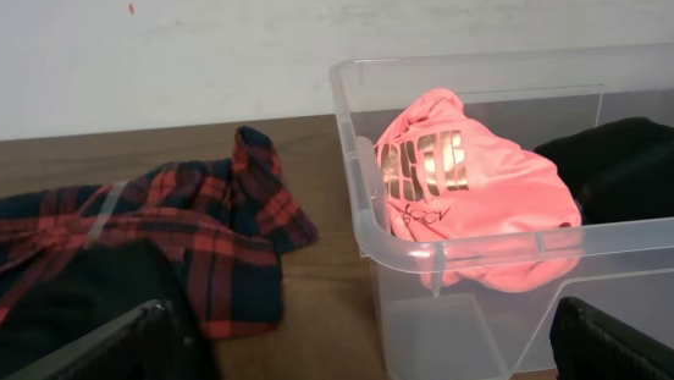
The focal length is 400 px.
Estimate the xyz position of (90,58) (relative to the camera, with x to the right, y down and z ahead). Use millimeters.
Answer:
(-341, -184, 558)

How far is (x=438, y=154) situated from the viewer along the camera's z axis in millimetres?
353

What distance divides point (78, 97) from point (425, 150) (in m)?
0.515

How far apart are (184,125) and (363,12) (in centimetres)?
31.6

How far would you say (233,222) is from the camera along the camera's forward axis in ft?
1.188

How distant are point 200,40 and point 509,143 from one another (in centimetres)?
43.6

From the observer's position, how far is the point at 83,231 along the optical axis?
0.336 m

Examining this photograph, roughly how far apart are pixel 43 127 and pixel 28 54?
0.107 m

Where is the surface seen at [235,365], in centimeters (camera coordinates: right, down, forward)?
(-6.9, 12.0, 27.5)

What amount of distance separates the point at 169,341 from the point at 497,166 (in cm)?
30.1

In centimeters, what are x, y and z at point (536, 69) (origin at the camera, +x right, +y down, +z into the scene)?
(20.2, -12.2, 38.8)

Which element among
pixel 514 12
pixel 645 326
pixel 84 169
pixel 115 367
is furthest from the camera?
pixel 514 12

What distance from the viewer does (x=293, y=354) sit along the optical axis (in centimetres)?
27.9

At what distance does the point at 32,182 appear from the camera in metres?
0.493

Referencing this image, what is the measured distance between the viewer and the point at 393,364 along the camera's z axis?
0.811 feet

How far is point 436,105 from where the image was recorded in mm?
374

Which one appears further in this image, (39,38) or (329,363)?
(39,38)

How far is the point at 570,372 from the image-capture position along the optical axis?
0.266 ft

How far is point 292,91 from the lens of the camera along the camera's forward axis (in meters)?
0.603

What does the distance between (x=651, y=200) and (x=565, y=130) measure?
131mm

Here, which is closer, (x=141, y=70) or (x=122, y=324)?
(x=122, y=324)

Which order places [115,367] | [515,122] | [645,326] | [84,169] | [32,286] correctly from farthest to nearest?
[84,169], [515,122], [32,286], [645,326], [115,367]

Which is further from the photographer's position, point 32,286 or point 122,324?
point 32,286
